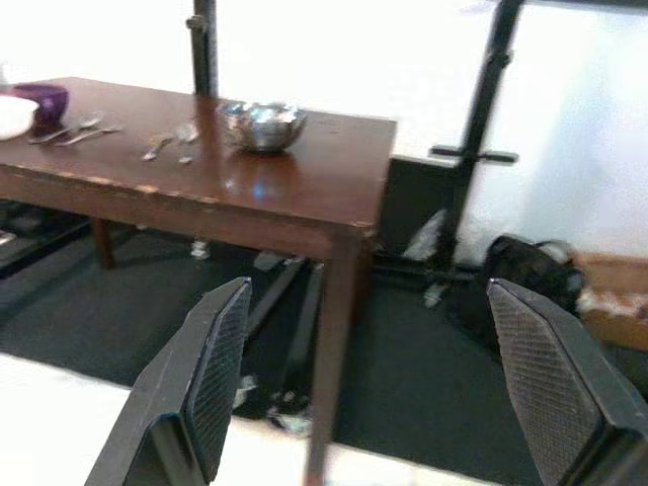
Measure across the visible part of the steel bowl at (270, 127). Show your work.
True size ~ 13.6 cm
Opposite edges: (222, 126), (301, 128)
Apparent size = sqrt((301 - 222)**2 + (128 - 126)**2) = 79 px
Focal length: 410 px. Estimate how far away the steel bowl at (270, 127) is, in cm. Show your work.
Depth = focal length * true size / apparent size = 410 * 13.6 / 79 = 70.6 cm
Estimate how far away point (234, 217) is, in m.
0.531
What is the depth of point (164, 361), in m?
0.077
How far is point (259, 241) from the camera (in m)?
0.544
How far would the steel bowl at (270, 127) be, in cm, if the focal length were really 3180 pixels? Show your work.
Depth = focal length * true size / apparent size = 3180 * 13.6 / 79 = 547.4 cm
